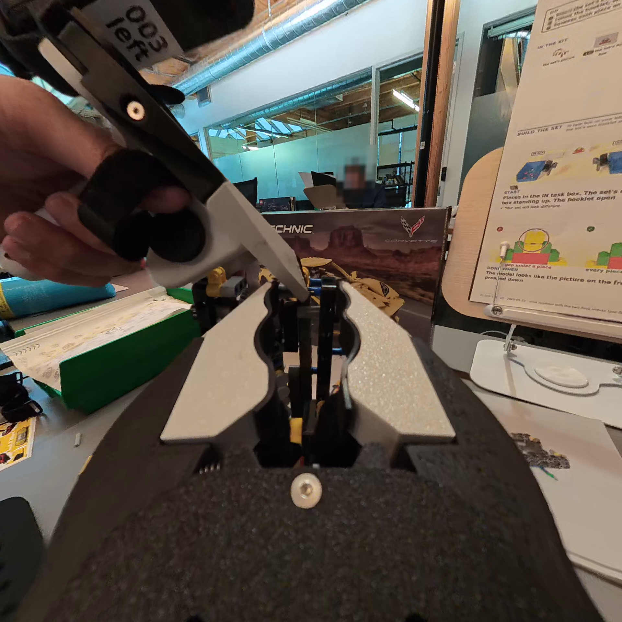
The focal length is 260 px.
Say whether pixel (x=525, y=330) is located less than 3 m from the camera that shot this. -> Yes
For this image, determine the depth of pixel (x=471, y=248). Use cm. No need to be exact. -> 37 cm
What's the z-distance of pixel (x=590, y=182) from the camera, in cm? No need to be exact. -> 31 cm
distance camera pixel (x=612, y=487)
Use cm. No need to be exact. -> 26 cm
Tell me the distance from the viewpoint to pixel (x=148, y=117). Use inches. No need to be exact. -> 4 in
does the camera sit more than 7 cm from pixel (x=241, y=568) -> No
